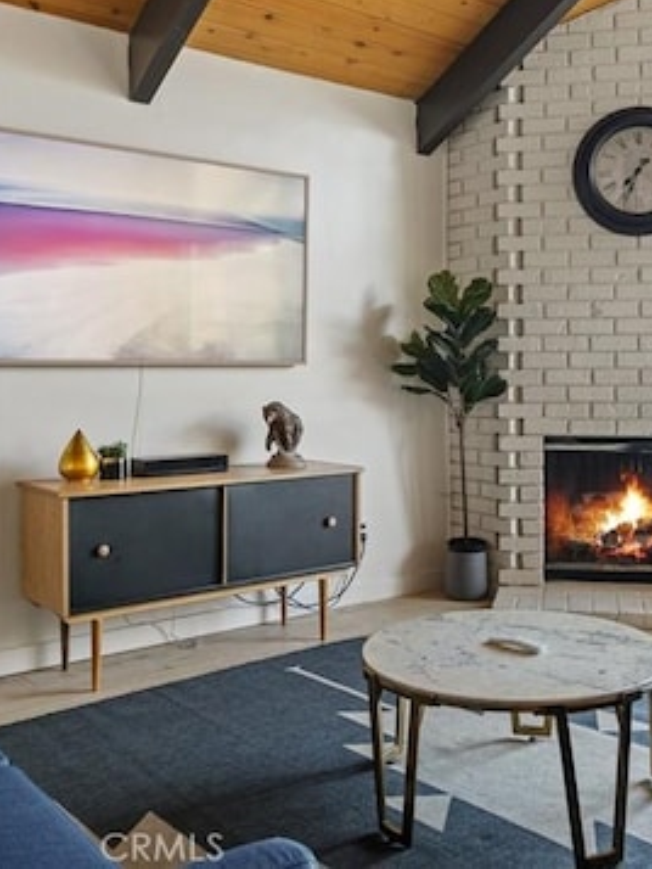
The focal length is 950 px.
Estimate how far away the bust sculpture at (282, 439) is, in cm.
394.7
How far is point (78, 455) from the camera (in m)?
3.332
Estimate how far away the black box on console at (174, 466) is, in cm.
356.2
